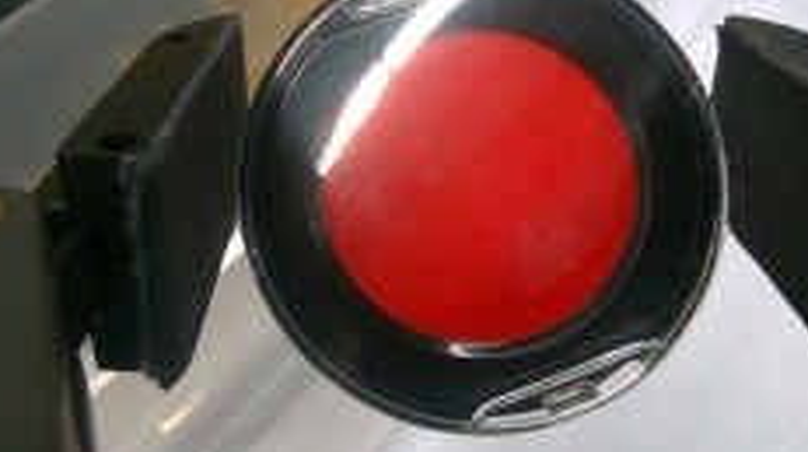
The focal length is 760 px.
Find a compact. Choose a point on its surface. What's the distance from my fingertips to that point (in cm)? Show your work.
Where the fingertips would meet: pixel (464, 104), depth ≈ 10.8 cm
Compact: pixel (484, 166), depth ≈ 8.9 cm
Forward = object depth − fingertip depth = 8.9 − 10.8 = -1.9 cm
Right of the fingertips ≈ 0.2 cm
Down from the fingertips ≈ 0.8 cm
Total distance = √(forward² + right² + down²) = √((-1.9)² + 0.2² + 0.8²) = 2.1 cm
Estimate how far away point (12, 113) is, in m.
0.170
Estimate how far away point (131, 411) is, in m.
0.213
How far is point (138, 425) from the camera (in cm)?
21.1
